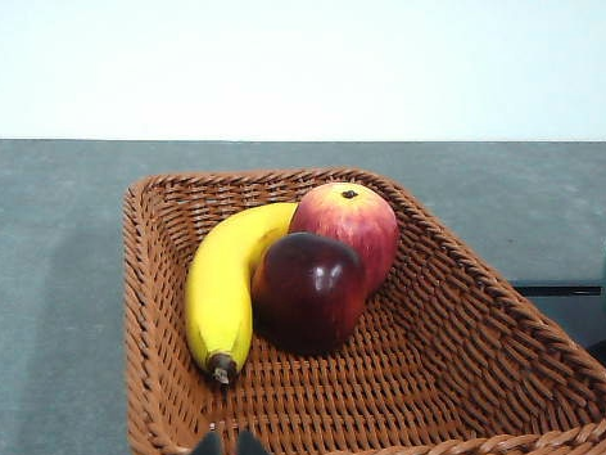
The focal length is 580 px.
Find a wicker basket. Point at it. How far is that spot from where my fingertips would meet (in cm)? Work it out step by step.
Where the fingertips would meet: pixel (233, 449), depth ≈ 12.3 cm
Wicker basket: pixel (194, 411), depth ≈ 27.0 cm
Ahead = object depth - fingertip depth = 27.0 - 12.3 = 14.7 cm
Right of the fingertips ≈ -1.7 cm
Down from the fingertips ≈ 1.8 cm
Distance = √(ahead² + right² + down²) = √(14.7² + (-1.7)² + 1.8²) = 14.9 cm
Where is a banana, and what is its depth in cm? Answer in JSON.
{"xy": [226, 291], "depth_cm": 31.2}
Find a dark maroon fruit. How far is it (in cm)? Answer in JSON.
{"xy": [310, 285], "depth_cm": 30.1}
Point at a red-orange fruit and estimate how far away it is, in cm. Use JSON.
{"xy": [354, 220], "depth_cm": 34.1}
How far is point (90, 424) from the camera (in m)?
0.293
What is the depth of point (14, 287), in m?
0.405
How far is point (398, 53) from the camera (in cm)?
67.9
